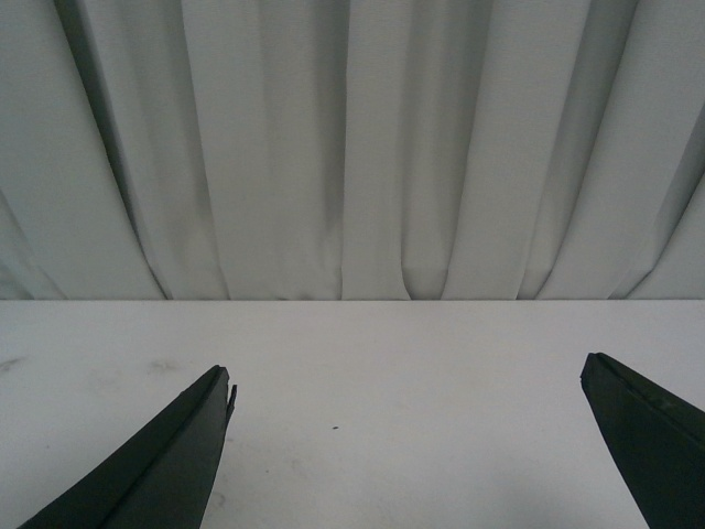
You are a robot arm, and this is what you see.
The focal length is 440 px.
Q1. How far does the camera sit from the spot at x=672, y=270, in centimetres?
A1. 55.2

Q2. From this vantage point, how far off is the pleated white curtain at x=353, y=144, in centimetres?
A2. 42.3

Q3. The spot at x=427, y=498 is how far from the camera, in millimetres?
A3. 348

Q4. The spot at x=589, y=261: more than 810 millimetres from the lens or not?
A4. no

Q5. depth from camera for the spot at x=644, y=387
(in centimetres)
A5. 8.2

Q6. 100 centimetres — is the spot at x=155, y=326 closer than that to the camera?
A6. yes

